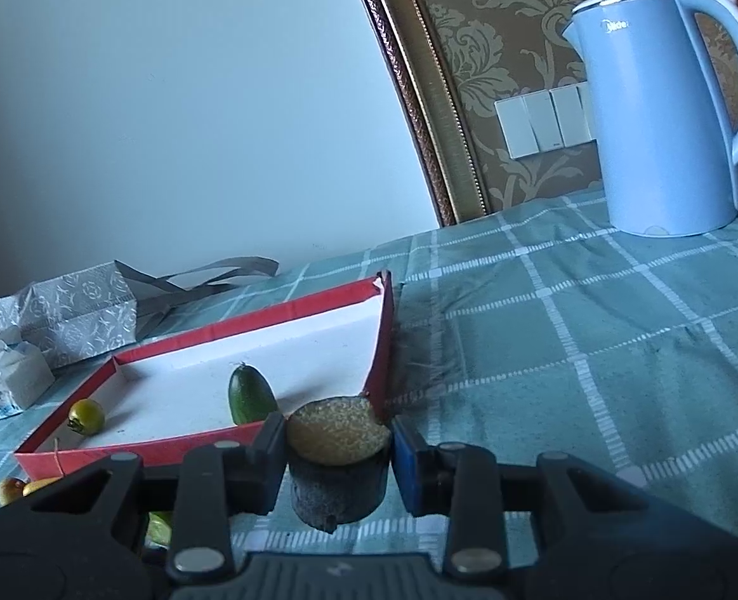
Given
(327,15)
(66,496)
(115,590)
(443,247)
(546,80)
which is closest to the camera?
(115,590)

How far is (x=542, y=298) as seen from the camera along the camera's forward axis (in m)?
0.355

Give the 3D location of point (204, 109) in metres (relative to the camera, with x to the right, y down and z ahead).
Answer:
(-0.289, -0.342, 0.760)

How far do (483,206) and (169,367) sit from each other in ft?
1.609

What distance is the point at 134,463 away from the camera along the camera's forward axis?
3.14 inches

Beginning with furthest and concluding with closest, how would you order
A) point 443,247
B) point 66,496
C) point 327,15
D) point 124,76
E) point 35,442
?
1. point 124,76
2. point 327,15
3. point 443,247
4. point 35,442
5. point 66,496

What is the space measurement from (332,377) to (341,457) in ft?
0.737

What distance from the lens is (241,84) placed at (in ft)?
2.425

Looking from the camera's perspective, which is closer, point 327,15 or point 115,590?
point 115,590

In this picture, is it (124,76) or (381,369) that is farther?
(124,76)

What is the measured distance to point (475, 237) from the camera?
21.81 inches

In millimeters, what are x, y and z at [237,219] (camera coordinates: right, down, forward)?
(-237, -147, 828)

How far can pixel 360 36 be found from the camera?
0.690 m

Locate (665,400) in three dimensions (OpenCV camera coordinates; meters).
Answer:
(0.152, 0.050, 0.203)

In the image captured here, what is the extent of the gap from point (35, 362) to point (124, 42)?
0.611 metres

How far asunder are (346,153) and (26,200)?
743 mm

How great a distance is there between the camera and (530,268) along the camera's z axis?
16.11 inches

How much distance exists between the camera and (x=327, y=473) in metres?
0.120

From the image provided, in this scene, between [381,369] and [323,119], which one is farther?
[323,119]

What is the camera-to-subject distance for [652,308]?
28.5 centimetres

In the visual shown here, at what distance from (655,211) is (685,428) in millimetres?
270

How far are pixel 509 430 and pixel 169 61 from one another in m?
0.830

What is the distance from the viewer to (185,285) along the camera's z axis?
720mm
